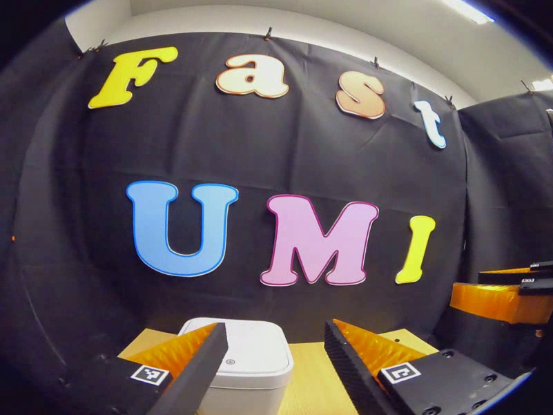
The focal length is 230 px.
**What distance is the point at 370,195 from the camera at?
Options: 101.5 cm | 69.4 cm**
69.4 cm

**please estimate depth for the point at 211,225
Options: 59.9 cm | 85.4 cm**
59.9 cm

**What's the distance between the point at 211,225 and the point at 262,286?
Options: 26.5 cm | 53.1 cm**
26.5 cm

**For my depth test, please say which of the point at 433,215 and the point at 183,86 is the farther object.
Options: the point at 183,86 | the point at 433,215**
the point at 433,215

**how far away is the point at 124,197 from the camera in this shot
Options: 25.2 cm | 54.3 cm | 116.9 cm | 11.7 cm**
54.3 cm

**depth from camera for the point at 108,203
Options: 36.8 cm | 53.0 cm | 76.3 cm | 109.7 cm**
53.0 cm

